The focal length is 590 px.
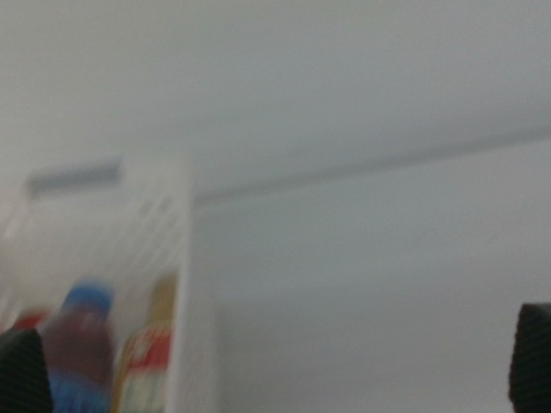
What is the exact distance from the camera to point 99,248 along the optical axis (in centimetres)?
47.7

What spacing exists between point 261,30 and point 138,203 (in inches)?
8.54

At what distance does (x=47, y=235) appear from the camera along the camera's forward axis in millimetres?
470

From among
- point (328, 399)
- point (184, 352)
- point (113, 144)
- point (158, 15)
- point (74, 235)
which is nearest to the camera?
point (184, 352)

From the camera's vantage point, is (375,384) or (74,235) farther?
(74,235)

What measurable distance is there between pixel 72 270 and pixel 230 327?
0.458 ft

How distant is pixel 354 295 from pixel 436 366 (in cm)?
9.1

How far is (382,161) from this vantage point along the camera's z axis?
26.53 inches

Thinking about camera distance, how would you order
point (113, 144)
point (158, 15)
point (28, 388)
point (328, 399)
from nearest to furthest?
point (28, 388) < point (328, 399) < point (158, 15) < point (113, 144)

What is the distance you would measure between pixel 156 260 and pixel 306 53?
0.253m

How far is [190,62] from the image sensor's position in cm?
56.8

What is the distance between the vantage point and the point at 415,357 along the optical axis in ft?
1.426

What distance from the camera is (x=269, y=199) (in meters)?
0.624

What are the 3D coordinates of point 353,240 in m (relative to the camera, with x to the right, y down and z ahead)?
(0.071, 0.031, 0.545)

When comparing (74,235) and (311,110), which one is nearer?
(74,235)

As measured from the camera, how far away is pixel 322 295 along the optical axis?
19.60 inches

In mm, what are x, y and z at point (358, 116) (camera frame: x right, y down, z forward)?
(88, -96, 637)

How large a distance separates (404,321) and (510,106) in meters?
0.309

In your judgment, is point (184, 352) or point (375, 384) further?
point (375, 384)

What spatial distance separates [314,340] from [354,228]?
0.133 metres

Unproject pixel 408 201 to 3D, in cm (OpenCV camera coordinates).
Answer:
(12.8, -0.5, 57.8)

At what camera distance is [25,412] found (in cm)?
11.0

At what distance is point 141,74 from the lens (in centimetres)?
56.8
